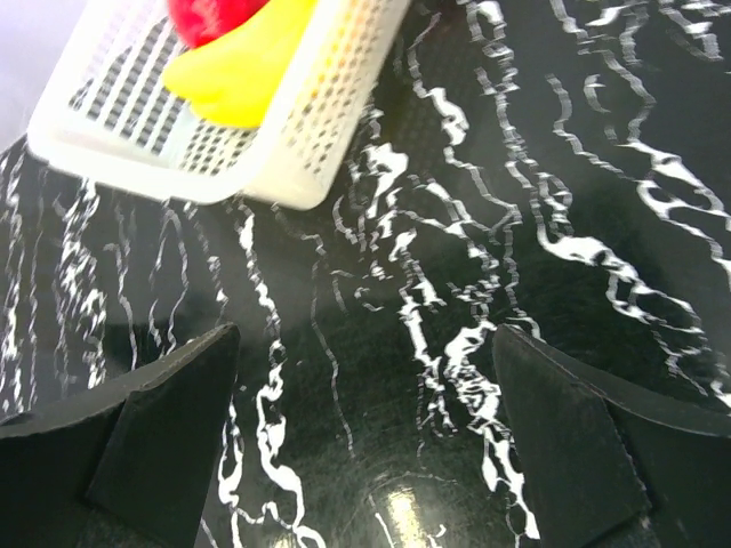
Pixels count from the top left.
est. distance the basket at pixel x=308, y=148 to pixel x=632, y=102 (cm): 18.9
pixel x=422, y=226 depth value (cm): 28.8
range pixel x=602, y=404 to pixel x=67, y=425 (cm): 9.2
camera depth of pixel x=602, y=404 (cm): 8.1
measured depth of the basket at pixel x=308, y=148 (cm): 27.7
pixel x=422, y=226 / pixel x=125, y=176 distance (cm): 18.7
